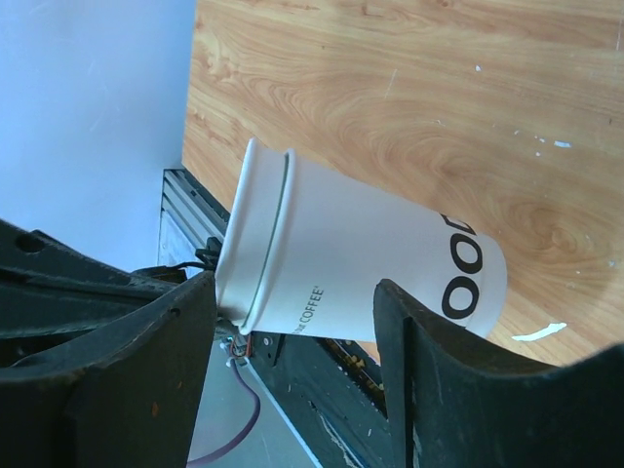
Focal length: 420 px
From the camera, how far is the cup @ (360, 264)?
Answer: ~0.169 m
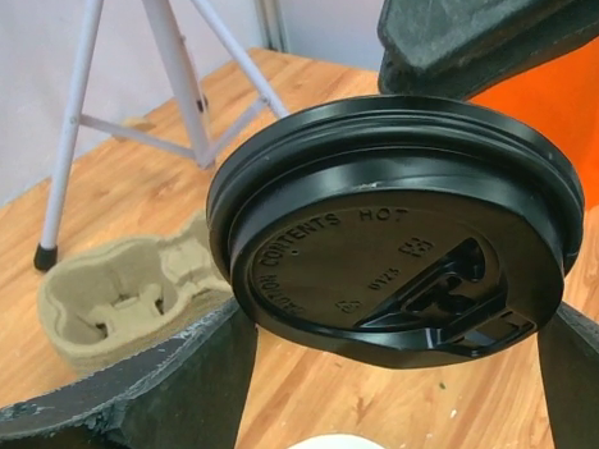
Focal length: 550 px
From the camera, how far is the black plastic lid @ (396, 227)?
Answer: ~0.109 m
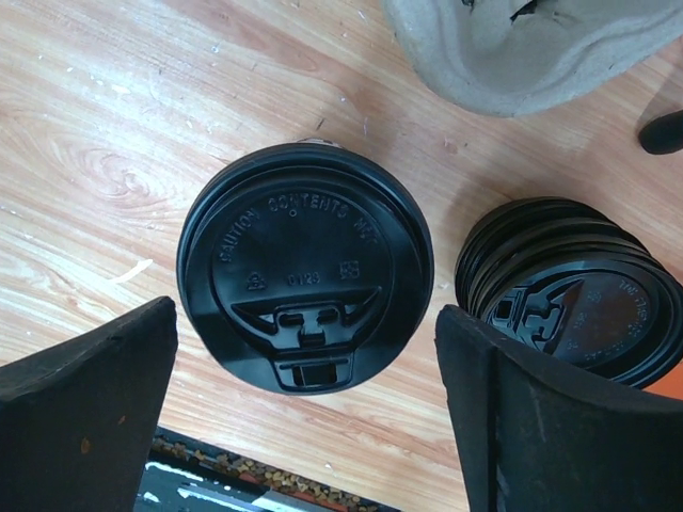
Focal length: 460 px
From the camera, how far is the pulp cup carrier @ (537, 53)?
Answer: ~0.171 m
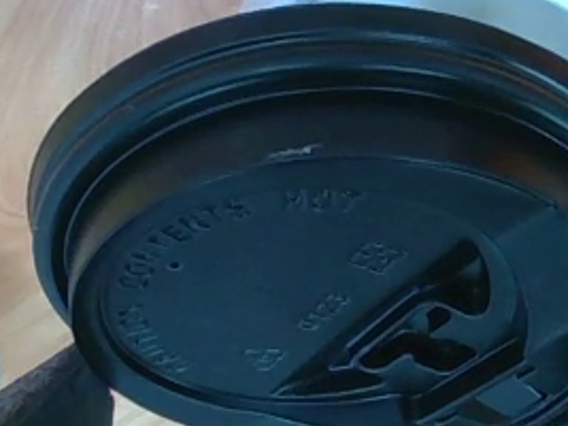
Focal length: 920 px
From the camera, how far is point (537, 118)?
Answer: ~0.107 m
